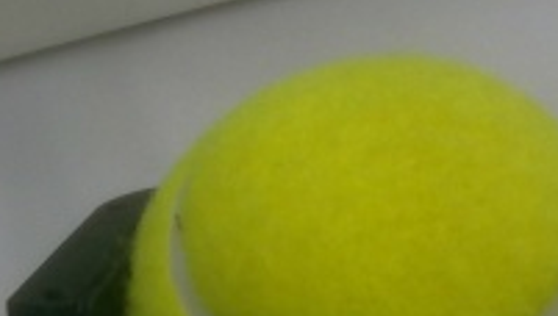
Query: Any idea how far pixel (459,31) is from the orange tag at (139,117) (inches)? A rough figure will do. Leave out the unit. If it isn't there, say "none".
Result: none
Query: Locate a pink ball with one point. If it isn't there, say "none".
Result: none
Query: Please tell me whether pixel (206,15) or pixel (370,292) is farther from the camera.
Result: pixel (206,15)
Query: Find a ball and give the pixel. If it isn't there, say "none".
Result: (392,300)
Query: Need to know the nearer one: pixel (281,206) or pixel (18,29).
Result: pixel (281,206)
